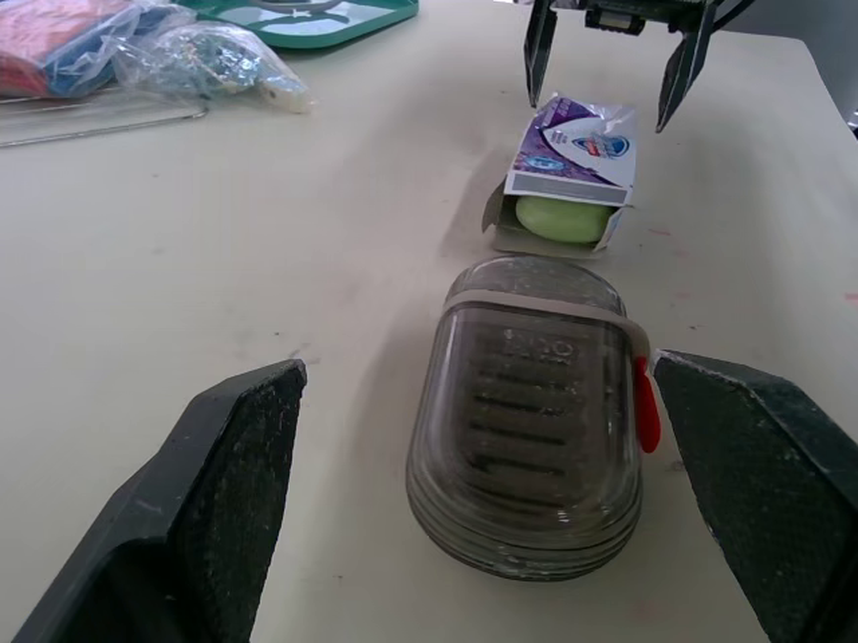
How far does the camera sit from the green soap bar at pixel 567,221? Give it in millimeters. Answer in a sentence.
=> Along the camera's viewing axis, the green soap bar at pixel 567,221 is 253 millimeters out.
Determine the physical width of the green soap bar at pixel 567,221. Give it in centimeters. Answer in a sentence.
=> The real-world width of the green soap bar at pixel 567,221 is close to 2.0 centimeters.
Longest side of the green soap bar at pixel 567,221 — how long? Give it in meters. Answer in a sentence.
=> Measured end to end, the green soap bar at pixel 567,221 is approximately 0.043 meters.
